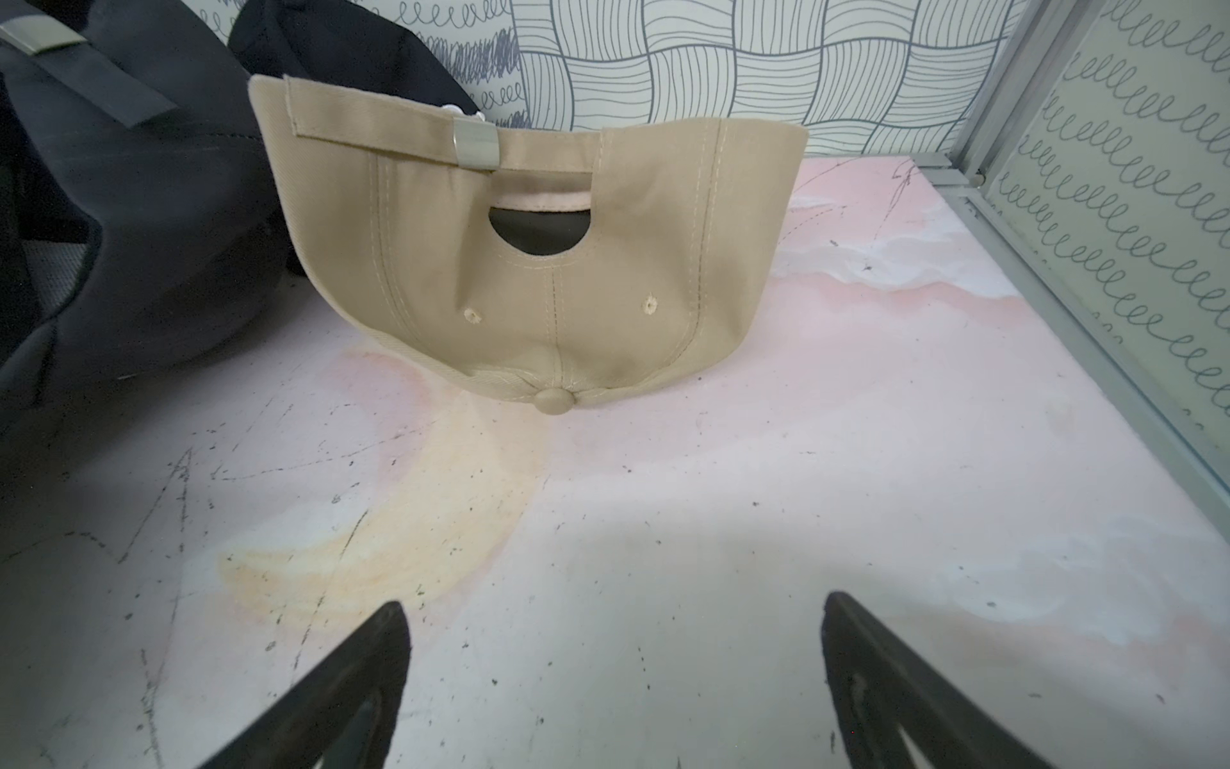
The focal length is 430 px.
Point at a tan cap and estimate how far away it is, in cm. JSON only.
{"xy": [532, 266], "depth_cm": 23.9}
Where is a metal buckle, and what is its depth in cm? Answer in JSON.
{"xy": [476, 146], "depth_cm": 19.8}
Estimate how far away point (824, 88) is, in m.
0.364
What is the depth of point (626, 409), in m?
0.214
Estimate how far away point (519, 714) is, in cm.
14.2
